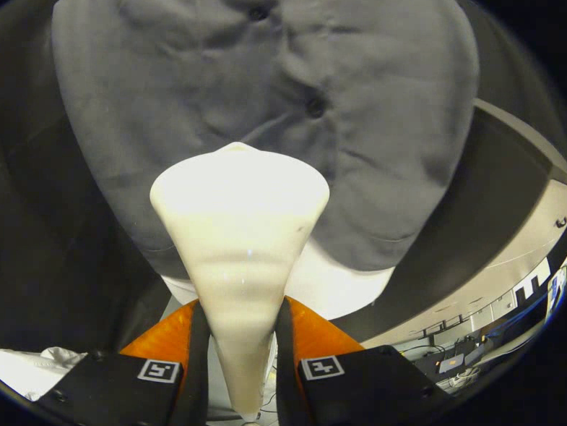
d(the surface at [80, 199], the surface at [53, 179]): 13 centimeters
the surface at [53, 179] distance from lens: 45 centimeters
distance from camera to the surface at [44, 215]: 42 centimeters
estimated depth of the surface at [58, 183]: 47 centimeters
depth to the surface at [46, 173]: 42 centimeters
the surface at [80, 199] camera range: 56 centimeters
